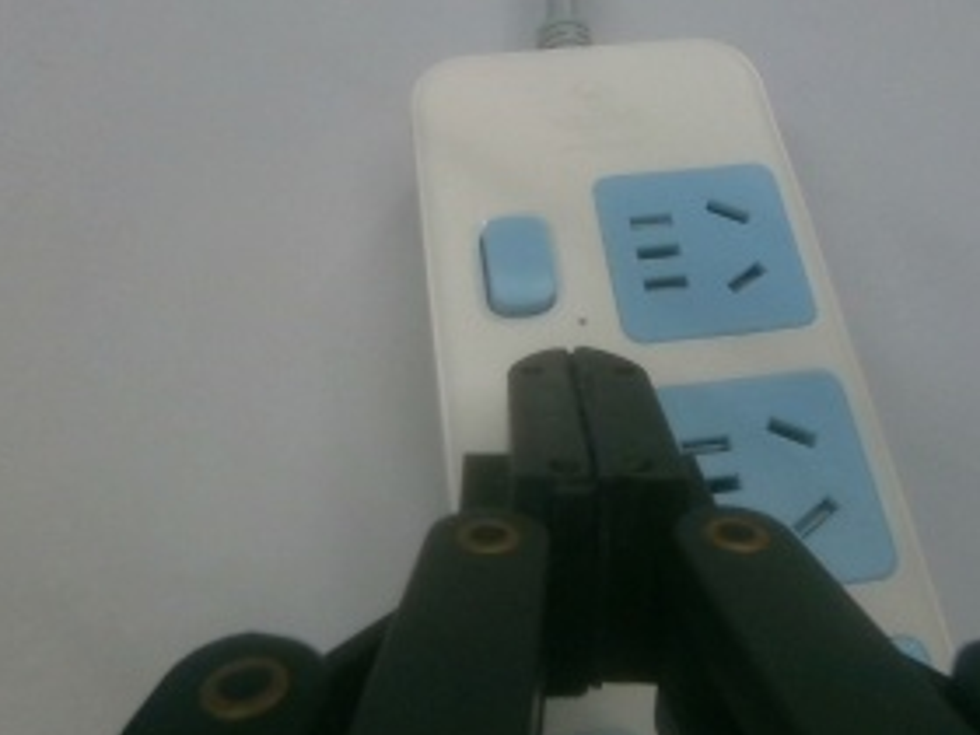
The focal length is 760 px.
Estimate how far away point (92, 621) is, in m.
0.136
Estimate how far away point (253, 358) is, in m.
0.157
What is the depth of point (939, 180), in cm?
18.0
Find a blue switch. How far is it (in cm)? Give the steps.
Position in the image: (516, 250)
Edge pixels: (484, 267), (554, 267)
Span in the image = 554 − 484 = 70 px
True span ≈ 1.2 cm
Depth = focal length × true span ÷ span in the image = 760 × 1.2 ÷ 70 = 13.0 cm
